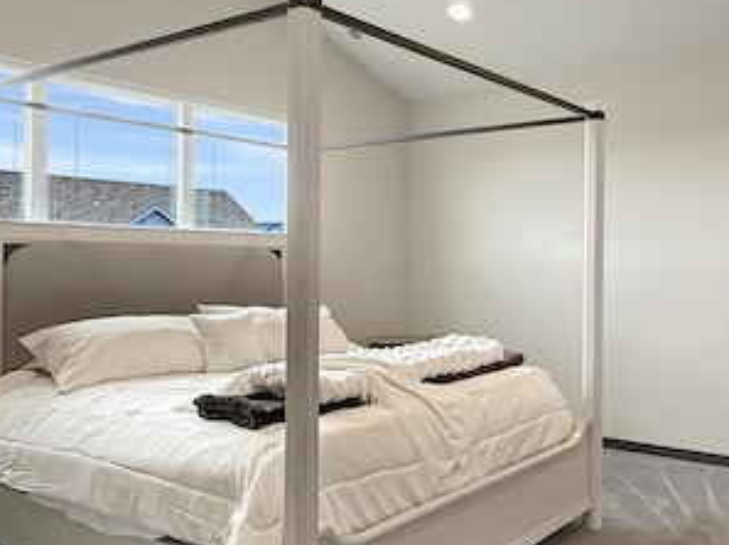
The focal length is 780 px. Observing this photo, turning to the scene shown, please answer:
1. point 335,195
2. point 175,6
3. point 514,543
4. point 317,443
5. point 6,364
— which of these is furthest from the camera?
point 335,195

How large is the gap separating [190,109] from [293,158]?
2.82 m

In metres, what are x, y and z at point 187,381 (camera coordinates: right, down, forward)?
(-0.73, 0.47, 3.50)

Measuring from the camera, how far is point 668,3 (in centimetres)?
418

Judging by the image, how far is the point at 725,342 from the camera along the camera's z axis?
446 cm

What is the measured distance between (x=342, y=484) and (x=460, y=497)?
0.58 meters

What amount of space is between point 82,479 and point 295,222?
1290 mm

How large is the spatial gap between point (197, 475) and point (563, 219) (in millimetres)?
3496

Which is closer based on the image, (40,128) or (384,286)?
(40,128)

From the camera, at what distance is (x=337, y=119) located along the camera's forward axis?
219 inches

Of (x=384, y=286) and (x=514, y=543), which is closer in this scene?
(x=514, y=543)

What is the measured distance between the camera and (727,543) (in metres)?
3.25

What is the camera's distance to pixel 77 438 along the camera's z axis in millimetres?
2890

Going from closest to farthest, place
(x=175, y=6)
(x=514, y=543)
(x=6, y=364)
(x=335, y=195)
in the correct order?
(x=514, y=543) → (x=6, y=364) → (x=175, y=6) → (x=335, y=195)

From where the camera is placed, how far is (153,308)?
429 cm

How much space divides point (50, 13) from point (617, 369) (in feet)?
12.3

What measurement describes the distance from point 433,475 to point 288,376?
0.78 metres

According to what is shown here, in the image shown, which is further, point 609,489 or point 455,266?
point 455,266

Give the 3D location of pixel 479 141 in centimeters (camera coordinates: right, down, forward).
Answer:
(86, -96, 566)

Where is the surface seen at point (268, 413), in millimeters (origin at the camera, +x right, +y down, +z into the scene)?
(-281, 437, 2487)

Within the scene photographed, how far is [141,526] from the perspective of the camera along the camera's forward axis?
8.47 feet

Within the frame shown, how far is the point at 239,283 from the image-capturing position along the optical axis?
4654 millimetres

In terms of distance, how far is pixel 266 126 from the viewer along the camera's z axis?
513 cm
